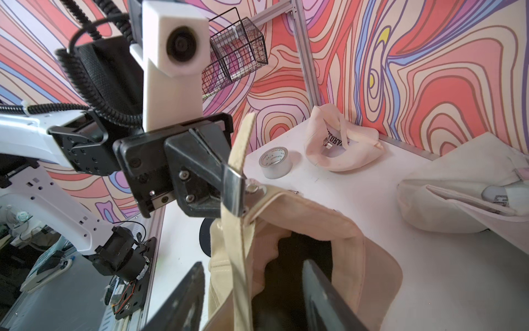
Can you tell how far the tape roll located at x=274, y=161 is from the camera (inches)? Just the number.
23.9
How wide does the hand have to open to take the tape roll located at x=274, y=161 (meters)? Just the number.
0.092
